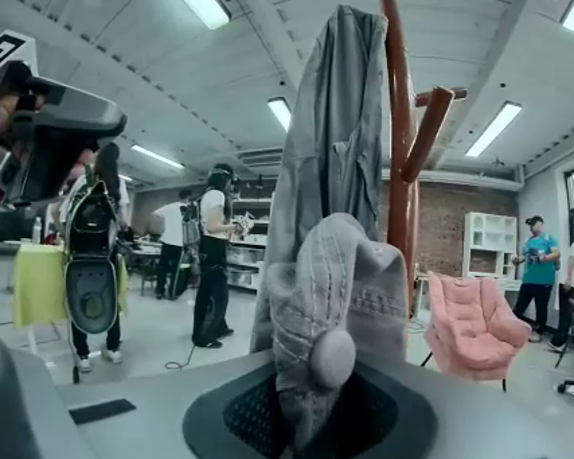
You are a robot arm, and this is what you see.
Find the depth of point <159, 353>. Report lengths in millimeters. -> Looks like 1601 millimeters.
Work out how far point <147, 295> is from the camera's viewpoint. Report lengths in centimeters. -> 308.5 centimeters, roughly.
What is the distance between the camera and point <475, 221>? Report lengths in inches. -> About 108.5 inches from the camera.
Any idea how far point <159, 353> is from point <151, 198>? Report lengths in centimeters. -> The distance is about 497.5 centimeters.
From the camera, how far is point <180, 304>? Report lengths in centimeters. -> Around 290.7 centimeters.
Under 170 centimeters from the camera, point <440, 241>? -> no
